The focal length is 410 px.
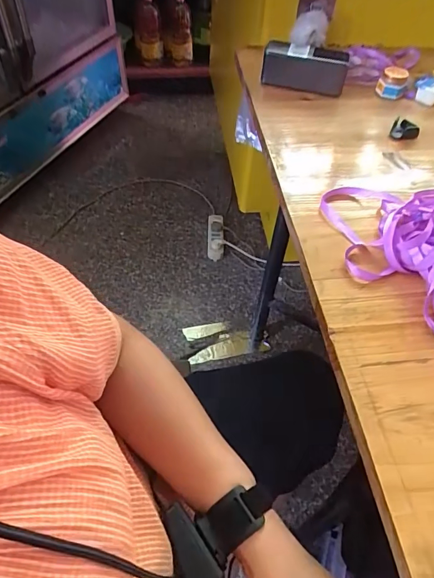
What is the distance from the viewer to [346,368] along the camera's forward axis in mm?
346

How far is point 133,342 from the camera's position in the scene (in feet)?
1.30

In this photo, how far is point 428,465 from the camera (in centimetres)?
29.9

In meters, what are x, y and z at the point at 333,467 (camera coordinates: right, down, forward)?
(0.288, 0.445, 1.013)

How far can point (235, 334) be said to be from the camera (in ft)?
3.99

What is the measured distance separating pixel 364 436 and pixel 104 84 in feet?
6.92

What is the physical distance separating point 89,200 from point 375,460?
65.22 inches

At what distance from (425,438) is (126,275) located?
117.5cm

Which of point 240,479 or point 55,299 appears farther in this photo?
point 240,479

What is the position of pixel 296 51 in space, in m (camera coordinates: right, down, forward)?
(0.120, -0.357, 0.609)

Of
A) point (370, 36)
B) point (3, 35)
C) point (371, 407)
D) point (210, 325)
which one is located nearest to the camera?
point (371, 407)

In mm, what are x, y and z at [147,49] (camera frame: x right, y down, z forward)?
(-383, -1315, 2223)

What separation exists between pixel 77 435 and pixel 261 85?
0.61 m

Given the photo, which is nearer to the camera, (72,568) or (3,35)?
(72,568)

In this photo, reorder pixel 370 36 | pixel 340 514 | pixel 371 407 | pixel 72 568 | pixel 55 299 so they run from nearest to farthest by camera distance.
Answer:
pixel 72 568 → pixel 55 299 → pixel 371 407 → pixel 340 514 → pixel 370 36

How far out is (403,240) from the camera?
1.361 feet

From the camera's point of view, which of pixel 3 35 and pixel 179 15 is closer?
pixel 3 35

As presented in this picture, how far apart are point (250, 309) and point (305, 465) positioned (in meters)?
0.67

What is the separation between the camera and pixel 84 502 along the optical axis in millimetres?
226

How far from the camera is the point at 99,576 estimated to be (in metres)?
0.22

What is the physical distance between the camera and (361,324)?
0.37 m

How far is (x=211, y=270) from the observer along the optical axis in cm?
138.6

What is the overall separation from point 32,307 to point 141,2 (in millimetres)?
2675
